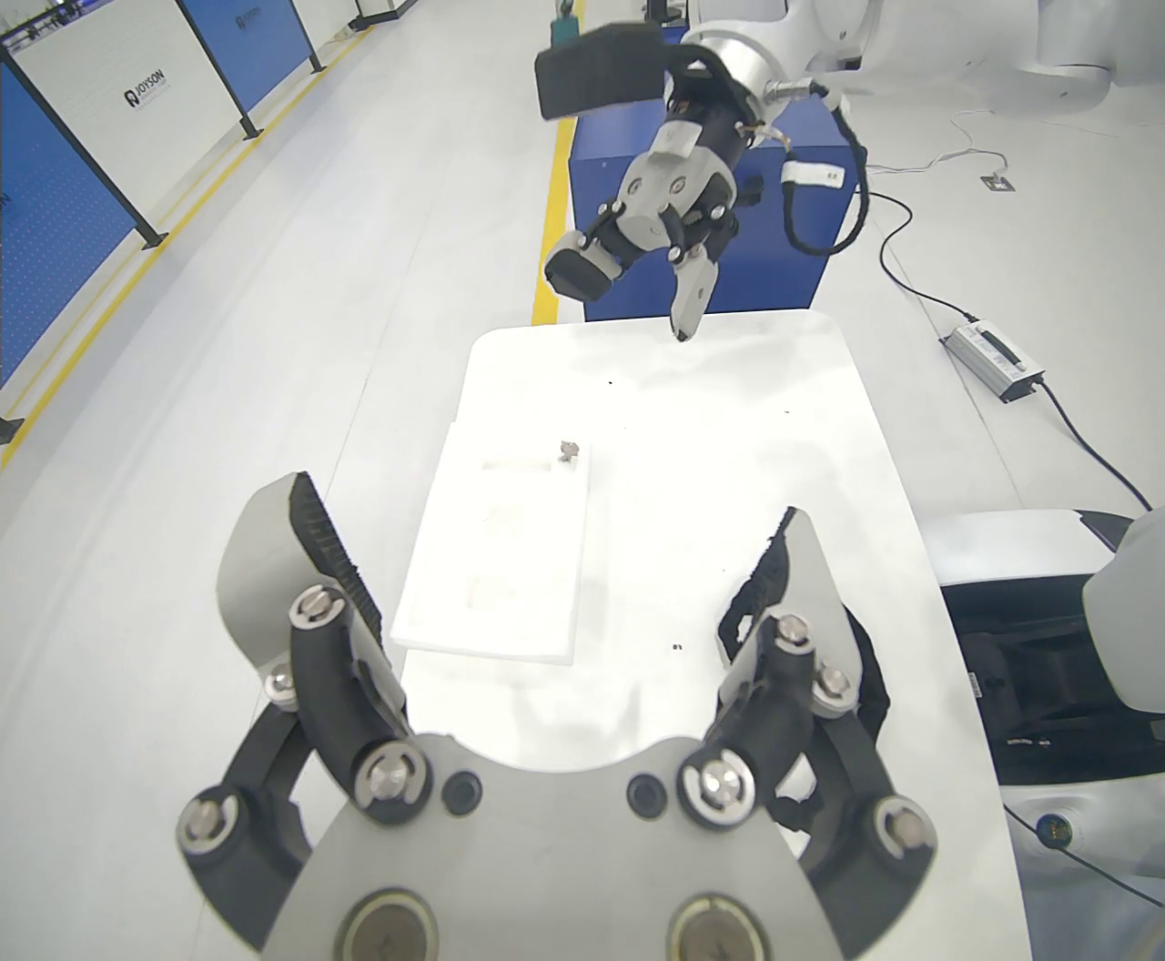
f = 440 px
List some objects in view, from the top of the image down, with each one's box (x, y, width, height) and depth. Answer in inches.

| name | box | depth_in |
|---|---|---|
| blue partition panel | [569, 27, 287, 293] | 27.8 |
| grey power adapter | [942, 319, 102, 84] | 47.4 |
| white foam tray | [390, 422, 201, 242] | 20.0 |

